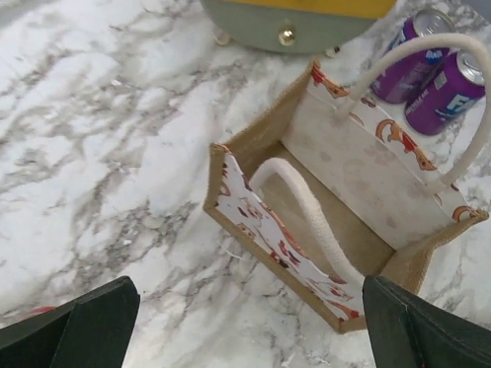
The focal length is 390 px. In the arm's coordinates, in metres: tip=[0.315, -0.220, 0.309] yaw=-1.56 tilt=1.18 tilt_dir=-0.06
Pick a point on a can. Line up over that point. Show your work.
Can: at (454, 88)
Where the gripper would land: (216, 332)
Error right in the image ≈ 0.260 m
Error up in the image ≈ 0.267 m
Image right, in the arm's axes = (cos(yaw), sin(yaw)) = (cos(-1.56), sin(-1.56)) = (0.011, -1.000)
Image up, in the arm's axes = (-sin(yaw), cos(yaw)) = (1.000, 0.011)
Move = error right × image right + error up × image up = 0.260 × (0.011, -1.000) + 0.267 × (1.000, 0.011) = (0.270, -0.257) m
Goal = tip + move = (0.315, -0.220) + (0.270, -0.257) = (0.585, -0.477) m
Distance to move = √(0.270² + (-0.257)²) = 0.373 m
Lined up already (within 0.02 m)? 0.373 ≥ 0.02, so no
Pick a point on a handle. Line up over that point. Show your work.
Handle: at (441, 40)
Where the gripper would land: (216, 332)
Error right in the image ≈ 0.137 m
Error up in the image ≈ 0.179 m
Image right, in the arm's axes = (cos(yaw), sin(yaw)) = (cos(-1.56), sin(-1.56)) = (0.011, -1.000)
Image up, in the arm's axes = (-sin(yaw), cos(yaw)) = (1.000, 0.011)
Move = error right × image right + error up × image up = 0.137 × (0.011, -1.000) + 0.179 × (1.000, 0.011) = (0.181, -0.135) m
Goal = tip + move = (0.315, -0.220) + (0.181, -0.135) = (0.496, -0.355) m
Distance to move = √(0.181² + (-0.135)²) = 0.226 m
Lined up already (within 0.02 m)? 0.226 ≥ 0.02, so no
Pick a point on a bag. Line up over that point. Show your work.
Bag: at (298, 226)
Where the gripper would land: (216, 332)
Error right in the image ≈ 0.095 m
Error up in the image ≈ 0.125 m
Image right, in the arm's axes = (cos(yaw), sin(yaw)) = (cos(-1.56), sin(-1.56)) = (0.011, -1.000)
Image up, in the arm's axes = (-sin(yaw), cos(yaw)) = (1.000, 0.011)
Move = error right × image right + error up × image up = 0.095 × (0.011, -1.000) + 0.125 × (1.000, 0.011) = (0.126, -0.094) m
Goal = tip + move = (0.315, -0.220) + (0.126, -0.094) = (0.441, -0.314) m
Distance to move = √(0.126² + (-0.094)²) = 0.157 m
Lined up already (within 0.02 m)? 0.157 ≥ 0.02, so no
